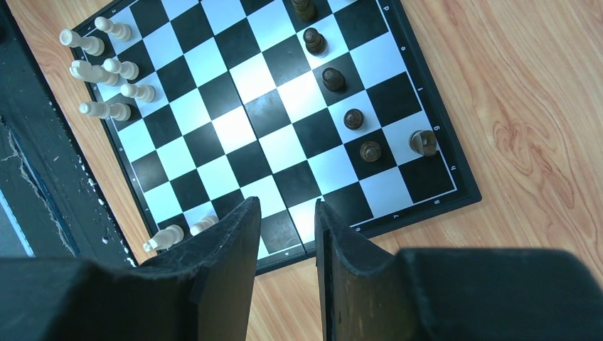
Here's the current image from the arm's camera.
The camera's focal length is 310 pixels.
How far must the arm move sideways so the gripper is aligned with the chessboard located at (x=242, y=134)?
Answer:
4.2 cm to the left
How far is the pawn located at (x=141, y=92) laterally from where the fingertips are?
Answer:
13.2 cm to the left
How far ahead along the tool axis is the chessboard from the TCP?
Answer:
About 10.6 cm
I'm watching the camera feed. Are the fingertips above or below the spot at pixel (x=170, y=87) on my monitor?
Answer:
Below
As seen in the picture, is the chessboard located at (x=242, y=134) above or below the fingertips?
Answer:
Above
